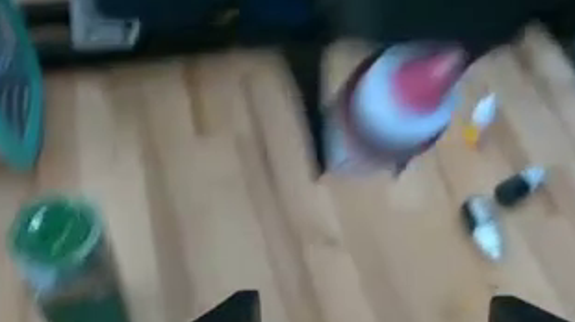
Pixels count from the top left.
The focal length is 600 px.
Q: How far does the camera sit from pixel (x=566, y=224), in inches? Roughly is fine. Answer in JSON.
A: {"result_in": 18}
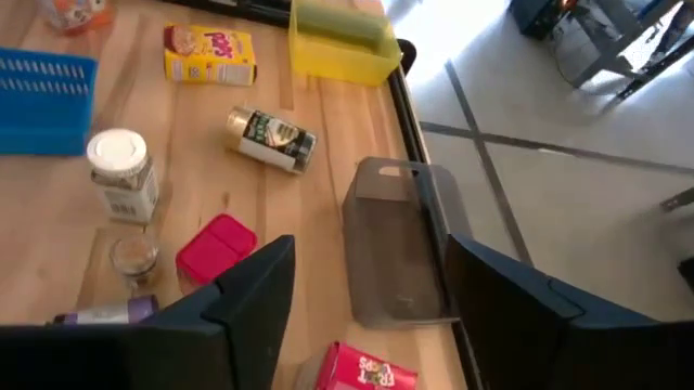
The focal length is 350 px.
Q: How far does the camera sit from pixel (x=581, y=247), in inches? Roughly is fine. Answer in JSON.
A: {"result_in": 74}
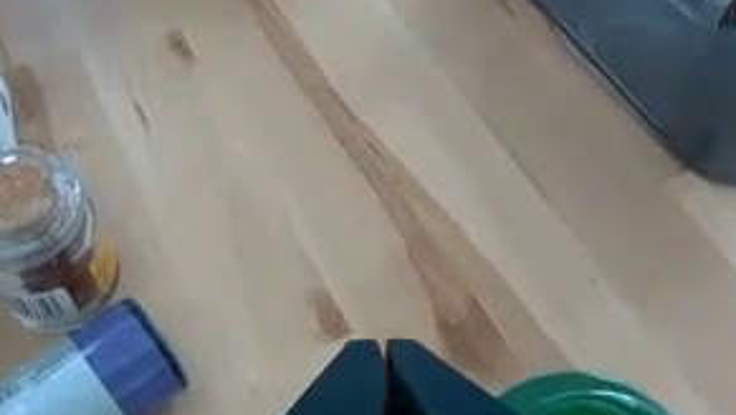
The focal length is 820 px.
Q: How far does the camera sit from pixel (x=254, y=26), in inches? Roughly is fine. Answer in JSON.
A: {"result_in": 14}
